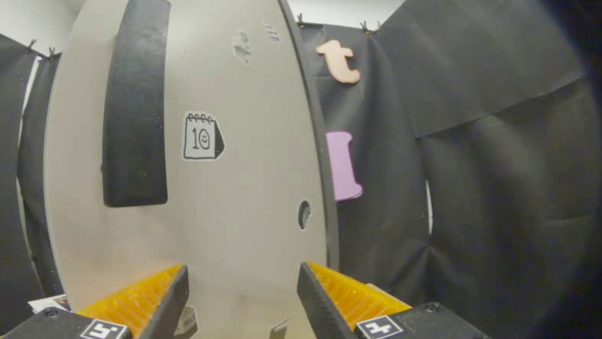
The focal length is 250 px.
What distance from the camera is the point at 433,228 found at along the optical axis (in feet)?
3.459

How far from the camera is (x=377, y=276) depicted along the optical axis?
1.023 meters

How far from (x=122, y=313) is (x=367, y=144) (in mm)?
1094

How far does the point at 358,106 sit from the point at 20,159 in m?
1.547

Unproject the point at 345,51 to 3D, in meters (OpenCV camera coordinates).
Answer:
(0.267, -0.674, 1.144)

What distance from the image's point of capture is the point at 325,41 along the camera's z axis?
3.734 feet

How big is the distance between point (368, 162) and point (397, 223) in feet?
1.108

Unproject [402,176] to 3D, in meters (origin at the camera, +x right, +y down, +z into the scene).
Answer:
(0.475, 0.030, 1.098)

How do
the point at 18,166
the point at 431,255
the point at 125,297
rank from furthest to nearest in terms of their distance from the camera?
1. the point at 431,255
2. the point at 18,166
3. the point at 125,297

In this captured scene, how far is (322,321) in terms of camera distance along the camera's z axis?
107 millimetres

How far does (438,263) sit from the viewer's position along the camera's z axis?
994mm

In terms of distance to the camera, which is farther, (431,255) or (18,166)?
(431,255)

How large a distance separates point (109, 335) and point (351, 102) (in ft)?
3.825

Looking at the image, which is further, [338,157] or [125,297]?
[338,157]

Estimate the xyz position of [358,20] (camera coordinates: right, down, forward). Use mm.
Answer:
(416, -1000, 1230)

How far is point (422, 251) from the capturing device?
106.2cm

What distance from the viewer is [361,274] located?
1.007 m

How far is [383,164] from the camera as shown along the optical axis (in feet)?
3.570

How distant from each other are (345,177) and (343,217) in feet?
0.607

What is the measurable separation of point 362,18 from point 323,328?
1.657m

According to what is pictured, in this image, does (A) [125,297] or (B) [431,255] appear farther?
(B) [431,255]

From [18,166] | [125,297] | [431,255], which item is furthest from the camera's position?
[431,255]

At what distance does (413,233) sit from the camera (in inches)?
42.22
